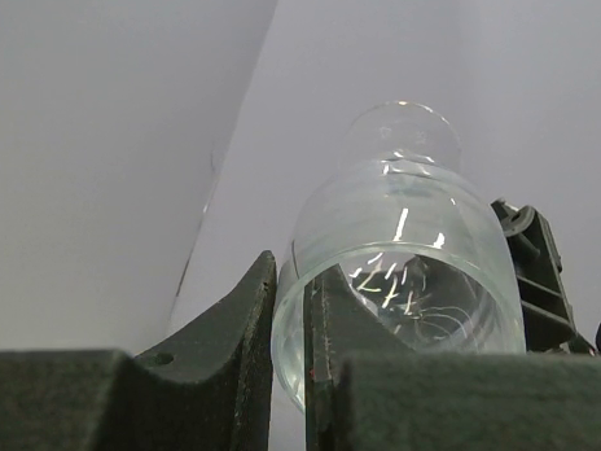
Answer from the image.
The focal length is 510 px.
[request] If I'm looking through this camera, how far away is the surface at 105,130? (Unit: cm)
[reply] Estimated at 65.1 cm.
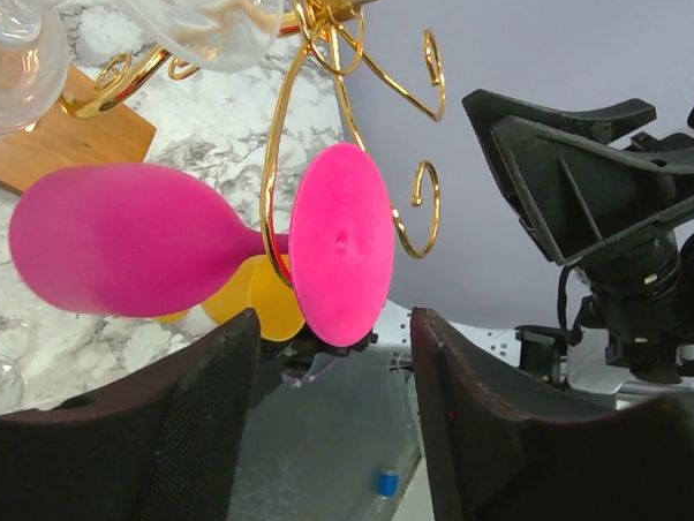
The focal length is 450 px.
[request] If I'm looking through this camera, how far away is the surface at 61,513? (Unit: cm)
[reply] Estimated at 5.4 cm.
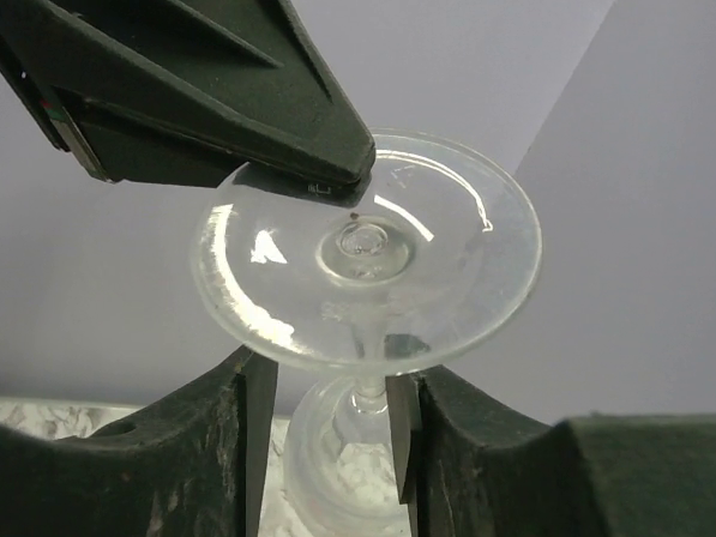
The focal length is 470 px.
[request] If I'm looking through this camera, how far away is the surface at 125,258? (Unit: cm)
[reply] Estimated at 60.7 cm.
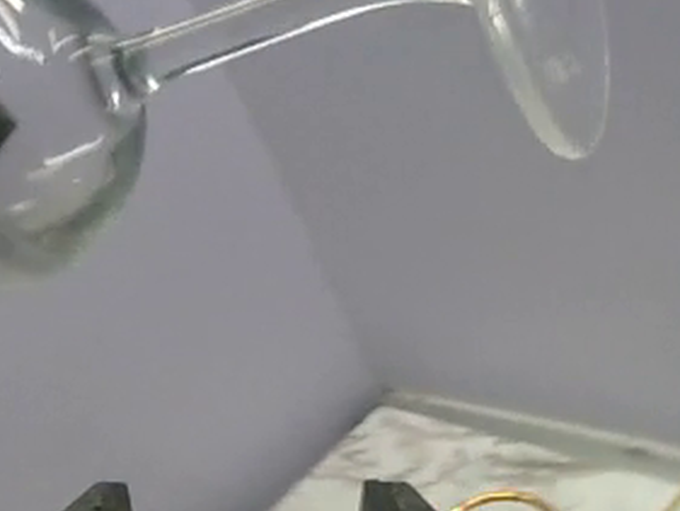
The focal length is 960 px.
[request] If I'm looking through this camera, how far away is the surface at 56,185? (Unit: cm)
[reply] Estimated at 17.6 cm.
